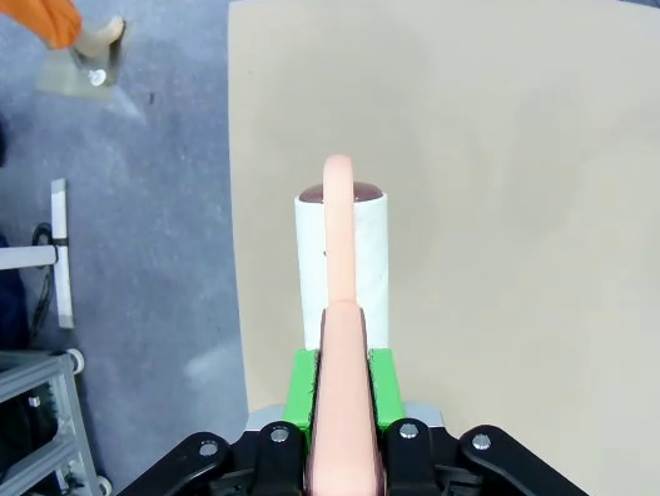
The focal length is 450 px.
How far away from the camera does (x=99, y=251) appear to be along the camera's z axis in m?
1.36

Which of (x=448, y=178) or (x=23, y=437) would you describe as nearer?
(x=448, y=178)

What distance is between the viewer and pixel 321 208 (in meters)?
0.18

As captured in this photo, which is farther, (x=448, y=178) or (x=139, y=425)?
(x=139, y=425)

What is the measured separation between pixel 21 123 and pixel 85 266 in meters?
0.62

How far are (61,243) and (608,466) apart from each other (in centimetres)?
156.1

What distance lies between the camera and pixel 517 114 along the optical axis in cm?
40.4

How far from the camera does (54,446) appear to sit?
44.78 inches

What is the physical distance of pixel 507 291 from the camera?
40.8cm

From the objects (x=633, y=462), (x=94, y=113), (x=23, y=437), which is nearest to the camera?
(x=633, y=462)

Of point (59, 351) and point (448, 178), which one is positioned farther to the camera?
point (59, 351)

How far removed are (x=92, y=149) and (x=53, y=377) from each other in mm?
749

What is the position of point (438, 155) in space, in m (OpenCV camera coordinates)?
(0.101, -0.086, 0.411)

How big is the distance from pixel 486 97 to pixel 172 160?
1.13m

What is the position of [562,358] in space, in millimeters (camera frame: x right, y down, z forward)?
(232, 110, 405)

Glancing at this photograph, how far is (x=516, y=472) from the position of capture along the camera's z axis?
0.289ft

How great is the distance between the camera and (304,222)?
0.19 meters

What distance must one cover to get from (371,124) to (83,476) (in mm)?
1486

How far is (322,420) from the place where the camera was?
114mm

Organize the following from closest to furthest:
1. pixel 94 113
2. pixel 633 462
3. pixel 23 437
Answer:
1. pixel 633 462
2. pixel 23 437
3. pixel 94 113

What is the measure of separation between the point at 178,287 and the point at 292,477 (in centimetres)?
133.3

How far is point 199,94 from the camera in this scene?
1.32 m

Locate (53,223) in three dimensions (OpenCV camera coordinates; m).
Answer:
(-0.942, -0.086, 1.354)
